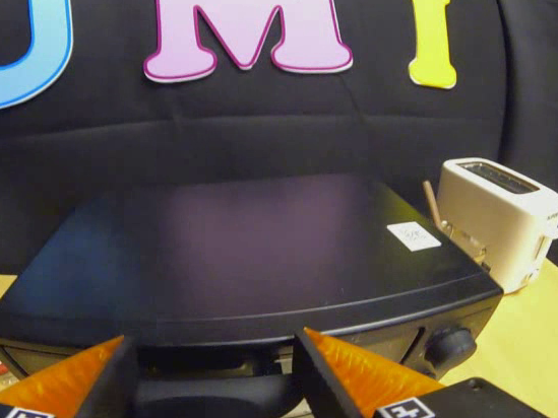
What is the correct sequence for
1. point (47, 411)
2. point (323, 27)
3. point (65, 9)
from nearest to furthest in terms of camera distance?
point (47, 411) → point (65, 9) → point (323, 27)

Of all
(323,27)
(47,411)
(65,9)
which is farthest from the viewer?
(323,27)

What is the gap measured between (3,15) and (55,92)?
0.743 ft

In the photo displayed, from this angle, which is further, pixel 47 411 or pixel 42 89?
pixel 42 89

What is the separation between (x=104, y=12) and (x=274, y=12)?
0.288m

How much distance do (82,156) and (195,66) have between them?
0.855ft

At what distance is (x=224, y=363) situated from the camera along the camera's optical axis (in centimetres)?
14.8

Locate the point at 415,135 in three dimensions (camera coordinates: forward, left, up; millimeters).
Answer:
(649, -302, 175)

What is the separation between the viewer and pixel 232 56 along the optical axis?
47.7 centimetres

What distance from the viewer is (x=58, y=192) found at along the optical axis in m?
0.490

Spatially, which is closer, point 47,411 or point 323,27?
point 47,411

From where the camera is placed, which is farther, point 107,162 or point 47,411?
point 107,162

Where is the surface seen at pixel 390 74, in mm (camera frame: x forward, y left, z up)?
(574, -236, 298)

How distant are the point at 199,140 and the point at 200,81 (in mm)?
115

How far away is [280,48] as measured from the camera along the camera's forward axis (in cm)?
49.5

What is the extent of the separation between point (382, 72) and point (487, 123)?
0.394 metres

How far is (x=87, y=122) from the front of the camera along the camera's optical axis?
1.487 feet

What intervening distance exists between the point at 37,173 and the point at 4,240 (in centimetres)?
20.4

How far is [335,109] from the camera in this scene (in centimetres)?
57.2

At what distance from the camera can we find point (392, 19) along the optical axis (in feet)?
1.728

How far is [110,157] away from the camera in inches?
19.38

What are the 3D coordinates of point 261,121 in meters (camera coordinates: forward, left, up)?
(0.544, 0.026, 0.172)

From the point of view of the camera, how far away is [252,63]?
490 millimetres
